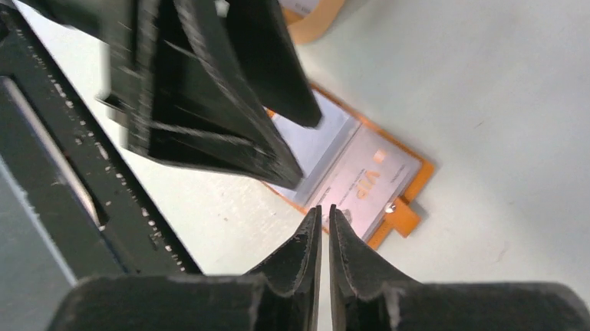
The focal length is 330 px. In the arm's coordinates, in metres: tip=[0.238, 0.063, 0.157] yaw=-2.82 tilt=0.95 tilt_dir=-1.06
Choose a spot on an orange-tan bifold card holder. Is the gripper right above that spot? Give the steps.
Orange-tan bifold card holder: at (367, 174)
Where the gripper would land: (365, 203)
Offset right in the picture ≈ 0.001 m
Offset up in the picture ≈ 0.025 m
Picture right, in the arm's axes = (cos(yaw), sin(yaw)) = (cos(-2.82), sin(-2.82)) = (-0.949, -0.316)
Picture up, in the arm's axes = (-sin(yaw), cos(yaw)) = (0.316, -0.949)
Move = offset right × picture right + offset up × picture up = 0.001 × (-0.949, -0.316) + 0.025 × (0.316, -0.949) = (0.007, -0.024) m
Goal = tip + move = (0.238, 0.063) + (0.007, -0.024) = (0.245, 0.039) m
Distance to move = √(0.007² + (-0.024)²) = 0.025 m
Lined up (within 0.02 m)? 0.025 ≥ 0.02, so no
